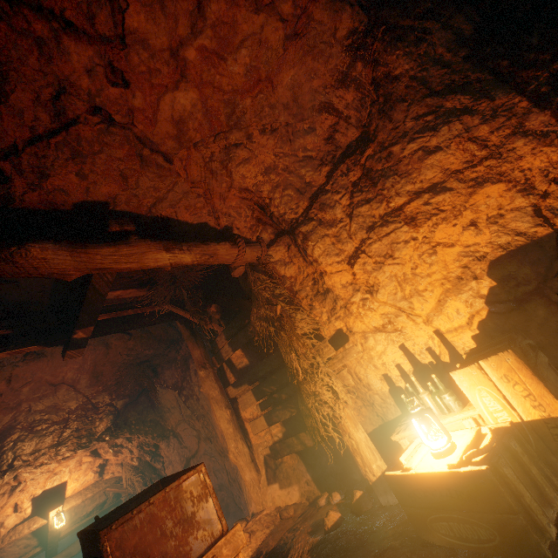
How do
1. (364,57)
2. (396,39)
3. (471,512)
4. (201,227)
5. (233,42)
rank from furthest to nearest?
(201,227) > (364,57) > (396,39) > (233,42) > (471,512)

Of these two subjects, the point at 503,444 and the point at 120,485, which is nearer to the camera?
the point at 503,444

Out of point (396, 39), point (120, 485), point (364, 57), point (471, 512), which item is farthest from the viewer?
point (120, 485)

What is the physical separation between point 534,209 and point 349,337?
2.59m

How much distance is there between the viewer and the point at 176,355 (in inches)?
297

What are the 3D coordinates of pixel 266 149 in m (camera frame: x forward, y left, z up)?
(3.66, 0.17, 1.70)

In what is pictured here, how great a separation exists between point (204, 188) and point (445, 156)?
2931 millimetres

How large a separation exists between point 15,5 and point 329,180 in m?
3.26

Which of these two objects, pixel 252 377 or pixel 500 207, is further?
pixel 252 377

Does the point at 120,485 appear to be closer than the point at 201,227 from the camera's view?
No

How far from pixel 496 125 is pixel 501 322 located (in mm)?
2058

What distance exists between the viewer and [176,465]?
8.31 m

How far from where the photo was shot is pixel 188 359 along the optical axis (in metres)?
7.41

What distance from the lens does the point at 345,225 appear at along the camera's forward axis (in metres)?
3.93

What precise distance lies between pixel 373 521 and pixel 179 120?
16.3 feet

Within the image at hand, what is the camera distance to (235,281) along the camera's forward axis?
5.53 m

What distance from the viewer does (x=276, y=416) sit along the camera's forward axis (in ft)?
16.3

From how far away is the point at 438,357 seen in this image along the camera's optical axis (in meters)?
3.73

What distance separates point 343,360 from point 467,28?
405 centimetres

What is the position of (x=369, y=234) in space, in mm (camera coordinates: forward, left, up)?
(3785, -1224, 597)

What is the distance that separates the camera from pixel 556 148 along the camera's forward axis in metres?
2.53

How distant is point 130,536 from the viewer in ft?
8.07

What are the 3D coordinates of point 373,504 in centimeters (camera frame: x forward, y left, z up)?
(360, -122, -291)
